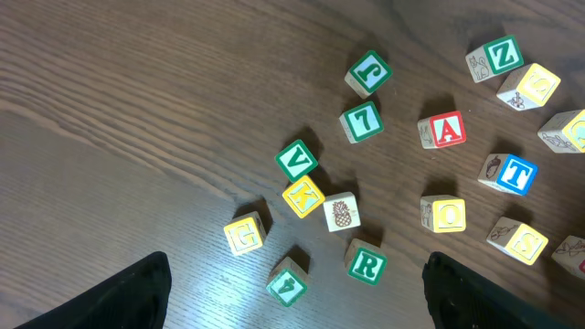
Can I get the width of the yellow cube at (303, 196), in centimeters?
About 3.0 cm
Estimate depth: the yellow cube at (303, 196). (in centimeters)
About 27.6 cm
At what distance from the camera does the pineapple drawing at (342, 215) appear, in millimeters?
About 276 mm
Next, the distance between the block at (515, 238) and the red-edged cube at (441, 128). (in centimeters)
About 12.3 cm
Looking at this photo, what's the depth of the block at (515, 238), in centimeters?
About 27.2 cm
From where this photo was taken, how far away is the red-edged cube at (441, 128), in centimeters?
About 27.1 cm
